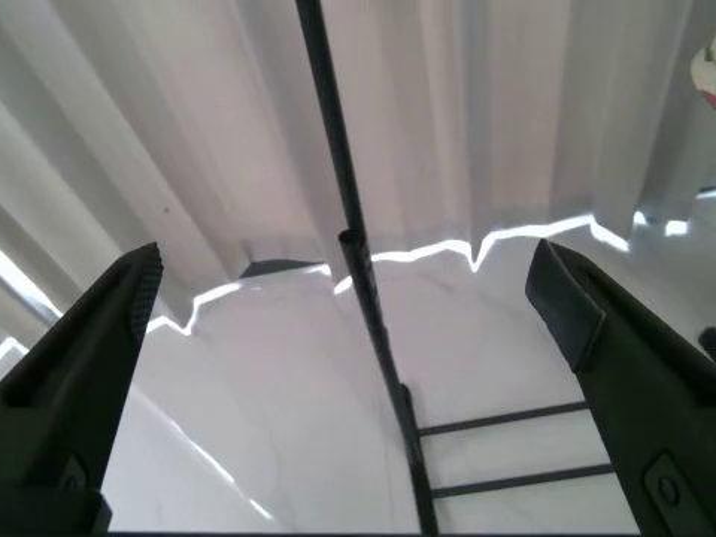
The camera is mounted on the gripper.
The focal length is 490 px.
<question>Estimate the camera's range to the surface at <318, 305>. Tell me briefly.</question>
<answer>The surface at <318, 305> sits 155.9 cm from the camera.</answer>
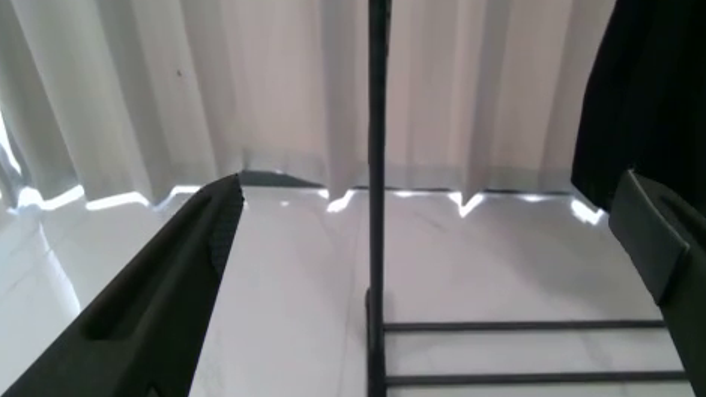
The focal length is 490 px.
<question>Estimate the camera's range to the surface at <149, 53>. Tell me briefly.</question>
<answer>The surface at <149, 53> sits 142.4 cm from the camera.</answer>
